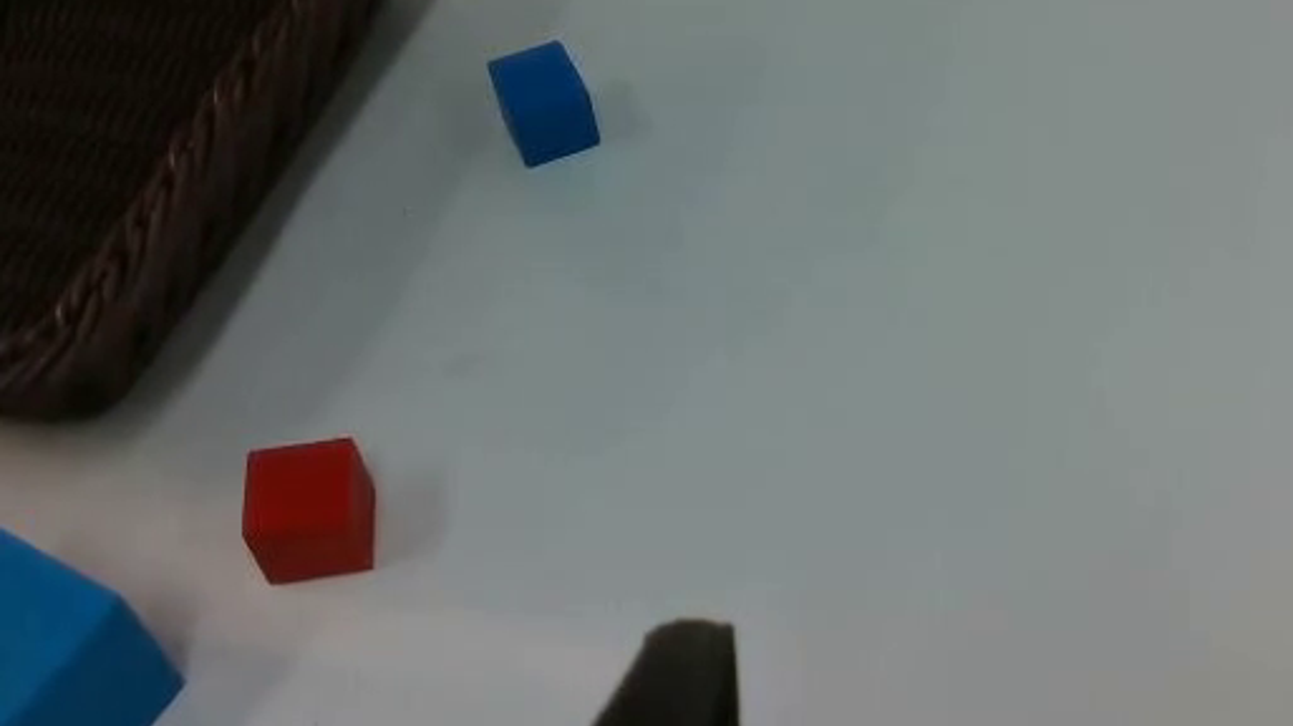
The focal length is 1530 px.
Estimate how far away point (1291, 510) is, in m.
0.447
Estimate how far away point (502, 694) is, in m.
0.417
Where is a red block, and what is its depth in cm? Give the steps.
Pixel: (308, 507)
Opposite edges: (243, 521), (375, 501)
Size in the image = √((375 - 243)² + (521 - 501)²) = 134 px
True size ≈ 3.6 cm
Depth = focal length · true size / size in the image = 1530 · 3.6 / 134 = 41.1 cm
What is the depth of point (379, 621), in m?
0.433
